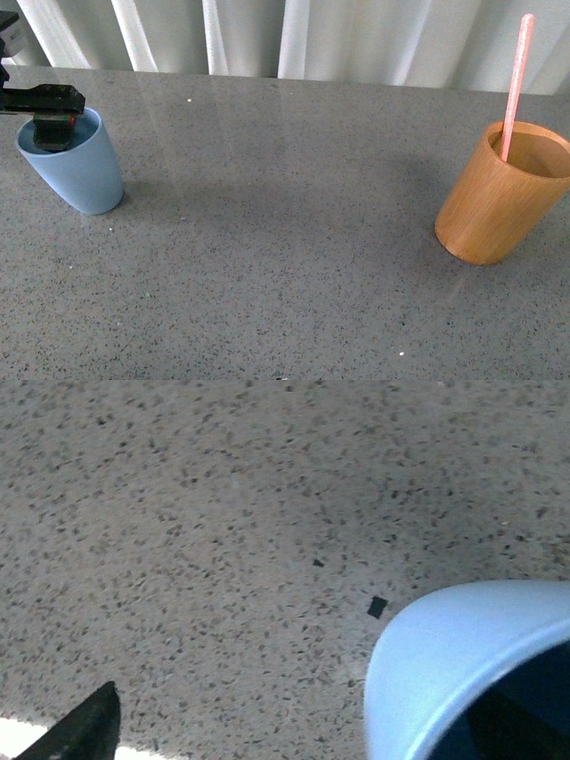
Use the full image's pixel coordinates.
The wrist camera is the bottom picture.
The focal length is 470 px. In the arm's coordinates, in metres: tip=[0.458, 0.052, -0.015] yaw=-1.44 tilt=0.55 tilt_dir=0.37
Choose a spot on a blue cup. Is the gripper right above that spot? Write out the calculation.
Blue cup: pixel (423, 677)
Spot straight below the gripper: (294, 661)
Gap right in the image ≈ 0.024 m
Gap up in the image ≈ 0.008 m (measured in the arm's xy plane; from this camera angle, the point appears below the landing spot)
Image right, in the arm's axes = (cos(yaw), sin(yaw)) = (cos(-1.44), sin(-1.44)) = (0.130, -0.991)
Image up, in the arm's axes = (-sin(yaw), cos(yaw)) = (0.991, 0.130)
Move = gap right × image right + gap up × image up = 0.024 × (0.130, -0.991) + 0.008 × (0.991, 0.130) = (0.011, -0.023) m
New position = tip + move = (0.458, 0.052) + (0.011, -0.023) = (0.469, 0.029) m
Length of the move = √(0.011² + (-0.023)²) = 0.025 m
Lined up (within 0.02 m)? 0.025 ≥ 0.02, so no
